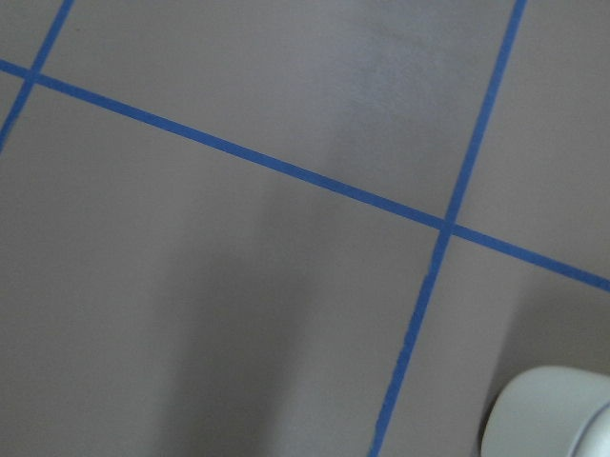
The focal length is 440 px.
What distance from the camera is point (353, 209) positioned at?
390 millimetres

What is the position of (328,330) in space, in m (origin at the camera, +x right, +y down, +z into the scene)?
(0.019, 0.089, 0.377)

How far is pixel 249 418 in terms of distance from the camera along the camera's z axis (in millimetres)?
367

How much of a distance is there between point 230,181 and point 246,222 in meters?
0.040

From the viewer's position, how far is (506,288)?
381mm

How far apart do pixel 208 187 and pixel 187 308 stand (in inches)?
4.25

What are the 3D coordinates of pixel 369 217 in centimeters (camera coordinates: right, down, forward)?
(5.6, -0.8, 38.9)

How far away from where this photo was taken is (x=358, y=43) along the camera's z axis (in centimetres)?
41.0

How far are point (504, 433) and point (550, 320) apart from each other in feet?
0.360

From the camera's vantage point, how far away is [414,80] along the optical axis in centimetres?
40.5

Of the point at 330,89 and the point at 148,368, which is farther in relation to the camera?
the point at 330,89

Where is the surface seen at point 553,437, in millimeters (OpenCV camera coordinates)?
(150, 128, 266)

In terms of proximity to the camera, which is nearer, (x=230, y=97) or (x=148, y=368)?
(x=148, y=368)

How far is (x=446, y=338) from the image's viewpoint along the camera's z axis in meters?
0.376

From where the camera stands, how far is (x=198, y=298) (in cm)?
38.0

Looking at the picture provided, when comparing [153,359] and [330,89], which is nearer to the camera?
[153,359]

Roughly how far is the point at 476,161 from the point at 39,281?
398 mm

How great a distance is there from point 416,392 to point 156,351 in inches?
8.72

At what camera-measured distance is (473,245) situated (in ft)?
1.266

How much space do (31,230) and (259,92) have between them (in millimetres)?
236

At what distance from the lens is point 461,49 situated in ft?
1.341
